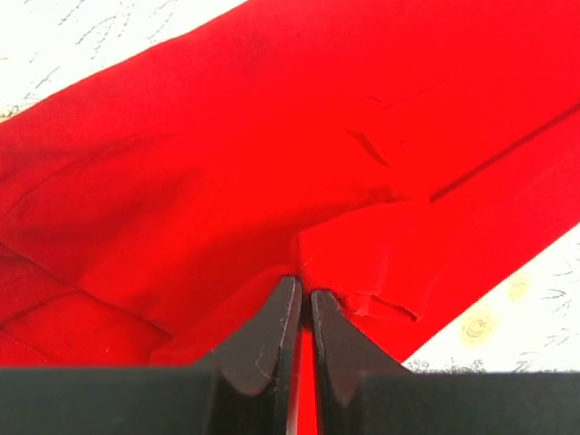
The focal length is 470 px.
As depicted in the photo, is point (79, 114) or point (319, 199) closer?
point (79, 114)

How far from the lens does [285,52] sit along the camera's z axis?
24.8 centimetres

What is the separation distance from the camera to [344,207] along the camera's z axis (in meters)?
0.269

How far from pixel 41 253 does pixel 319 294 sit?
16.0 cm

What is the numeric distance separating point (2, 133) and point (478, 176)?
0.266 metres

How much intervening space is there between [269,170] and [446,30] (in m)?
0.137

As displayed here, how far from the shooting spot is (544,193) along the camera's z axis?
12.65 inches

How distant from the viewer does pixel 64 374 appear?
0.110 feet

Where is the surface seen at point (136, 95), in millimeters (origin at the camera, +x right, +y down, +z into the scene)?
(-74, -58, 227)

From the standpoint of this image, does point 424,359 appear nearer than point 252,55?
No

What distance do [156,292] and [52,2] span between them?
0.146 metres

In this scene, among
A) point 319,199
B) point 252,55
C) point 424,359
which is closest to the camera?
point 252,55

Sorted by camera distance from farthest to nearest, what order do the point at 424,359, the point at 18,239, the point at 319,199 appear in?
the point at 424,359 > the point at 319,199 > the point at 18,239

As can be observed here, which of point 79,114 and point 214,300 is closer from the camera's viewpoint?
point 79,114

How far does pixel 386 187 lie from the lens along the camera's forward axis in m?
0.277

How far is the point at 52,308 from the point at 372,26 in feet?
0.737

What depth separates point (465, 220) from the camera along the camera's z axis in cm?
30.2

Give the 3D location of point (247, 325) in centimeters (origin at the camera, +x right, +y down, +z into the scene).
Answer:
(-0.9, 2.3, 10.0)

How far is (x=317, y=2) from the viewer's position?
0.251 metres

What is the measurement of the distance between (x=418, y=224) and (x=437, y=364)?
0.355ft

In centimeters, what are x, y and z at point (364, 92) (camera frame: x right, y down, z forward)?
(4.2, -7.1, 26.5)

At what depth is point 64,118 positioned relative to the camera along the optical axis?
21.6cm

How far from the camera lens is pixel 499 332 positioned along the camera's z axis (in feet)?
1.090
